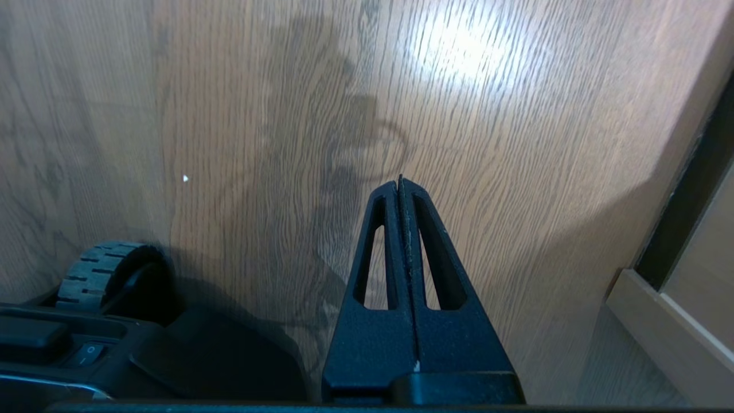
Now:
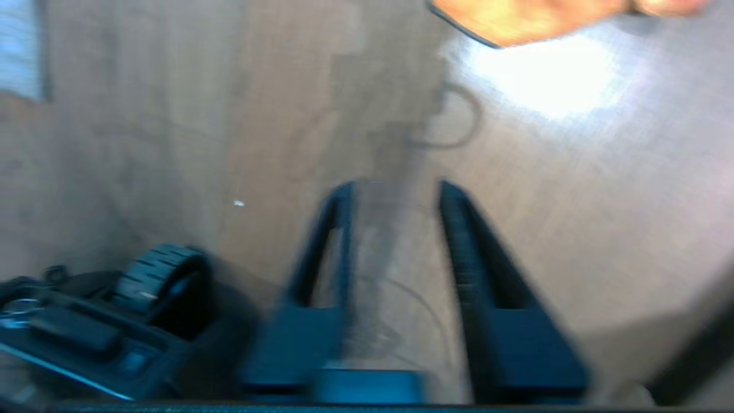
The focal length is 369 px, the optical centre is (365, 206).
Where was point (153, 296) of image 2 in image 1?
[104, 291]
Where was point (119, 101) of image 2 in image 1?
[23, 90]
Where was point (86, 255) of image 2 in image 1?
[19, 286]
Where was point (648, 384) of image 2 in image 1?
[632, 269]
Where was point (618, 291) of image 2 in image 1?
[585, 178]
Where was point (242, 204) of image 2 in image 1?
[188, 179]
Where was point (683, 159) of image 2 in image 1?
[613, 26]
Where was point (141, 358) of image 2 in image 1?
[95, 348]
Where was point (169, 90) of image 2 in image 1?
[80, 65]
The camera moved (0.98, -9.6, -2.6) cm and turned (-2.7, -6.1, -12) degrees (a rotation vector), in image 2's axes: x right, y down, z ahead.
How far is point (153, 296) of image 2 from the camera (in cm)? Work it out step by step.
In image 1: (104, 291)
Lens distortion: small
Without the rotation = (104, 291) rotated by (2.7, 6.1, 12) degrees = (151, 220)
Shift in y = 220 − 296 = -76 px
Pixels from centre = 220 − 206 = 14 px
Depth = (focal length × move down − pixels from centre × move ahead) / shift = (369 × (-9.6) − 14 × (-2.6)) / (-76) = (-3542.4 − (-36.4)) / (-76) = -3506 / (-76) = 46.1 cm
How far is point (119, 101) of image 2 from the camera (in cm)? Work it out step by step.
In image 1: (23, 90)
Lens distortion: small
Without the rotation = (23, 90) rotated by (2.7, 6.1, 12) degrees = (114, 20)
Shift in y = 20 − 101 = -81 px
Pixels from centre = 20 − 206 = -186 px
Depth = (focal length × move down − pixels from centre × move ahead) / shift = (369 × (-9.6) − (-186) × (-2.6)) / (-81) = (-3542.4 − 483.6) / (-81) = -4026 / (-81) = 49.7 cm
